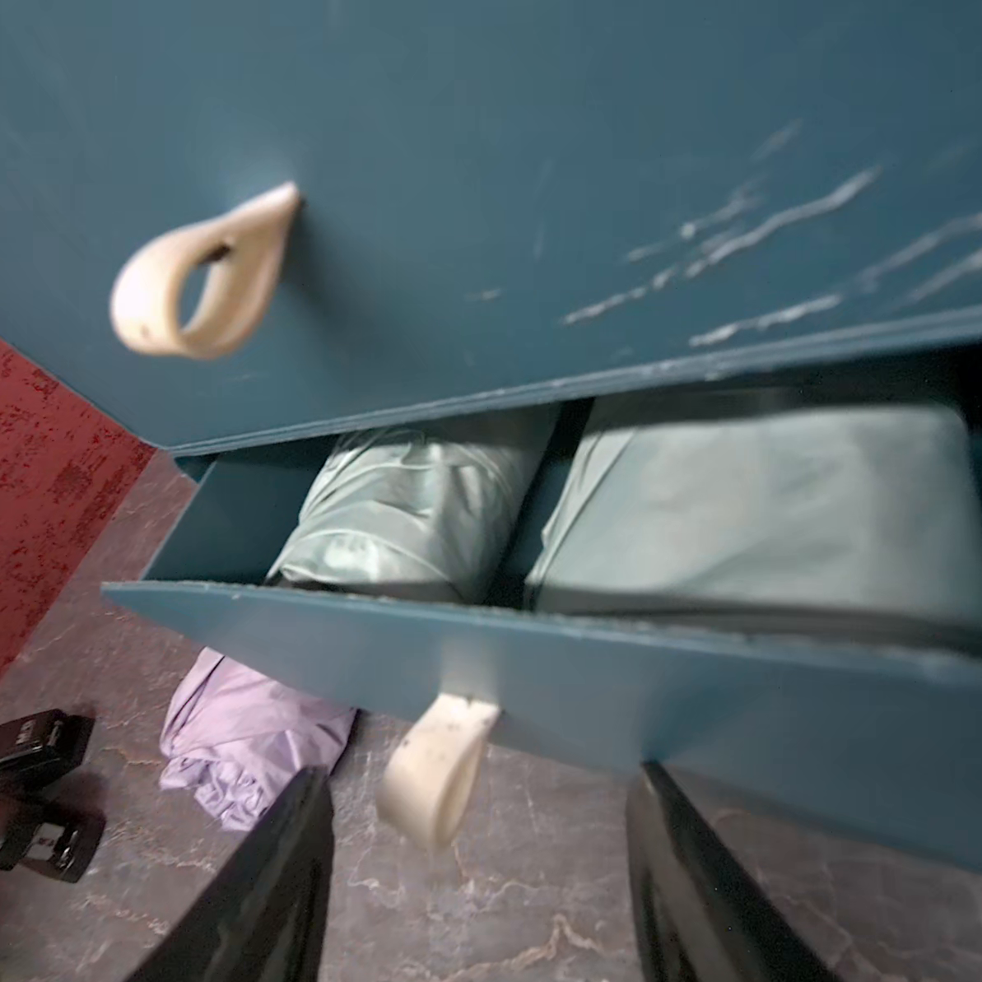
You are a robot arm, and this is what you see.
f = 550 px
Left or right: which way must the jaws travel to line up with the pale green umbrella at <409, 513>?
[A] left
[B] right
A
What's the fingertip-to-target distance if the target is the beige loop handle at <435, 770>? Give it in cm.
0.8 cm
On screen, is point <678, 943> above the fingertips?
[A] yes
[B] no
B
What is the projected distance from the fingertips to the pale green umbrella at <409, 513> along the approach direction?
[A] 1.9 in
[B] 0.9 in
A
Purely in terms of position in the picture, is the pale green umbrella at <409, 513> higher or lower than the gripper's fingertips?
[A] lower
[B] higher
B
